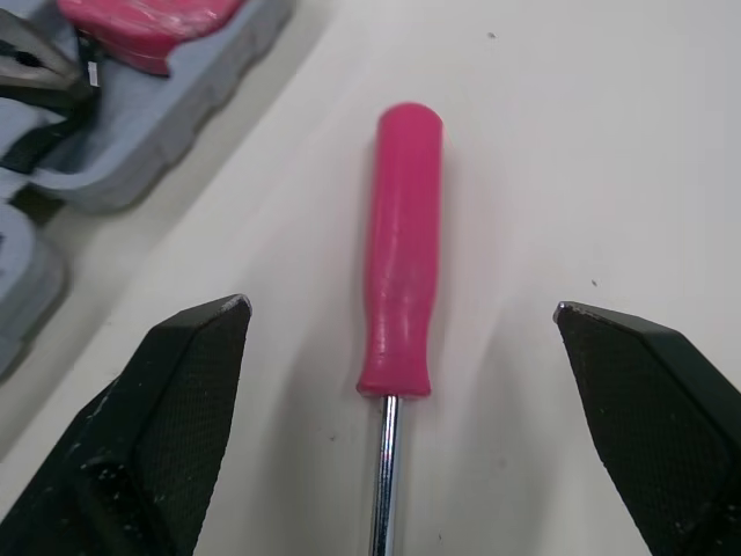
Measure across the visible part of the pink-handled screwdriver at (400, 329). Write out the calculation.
Physical size ~ 1.5 cm
Edge pixels: (368, 328), (426, 331)
Apparent size = sqrt((426 - 368)**2 + (331 - 328)**2) = 58 px
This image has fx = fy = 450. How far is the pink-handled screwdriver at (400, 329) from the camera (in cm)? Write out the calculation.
Distance = focal length * physical size / apparent size = 450 * 1.5 / 58 = 11.6 cm
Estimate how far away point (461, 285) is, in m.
0.132
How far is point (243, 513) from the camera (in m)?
0.107
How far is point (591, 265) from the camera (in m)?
0.135
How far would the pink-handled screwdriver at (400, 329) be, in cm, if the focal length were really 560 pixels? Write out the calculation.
Distance = focal length * physical size / apparent size = 560 * 1.5 / 58 = 14.5 cm
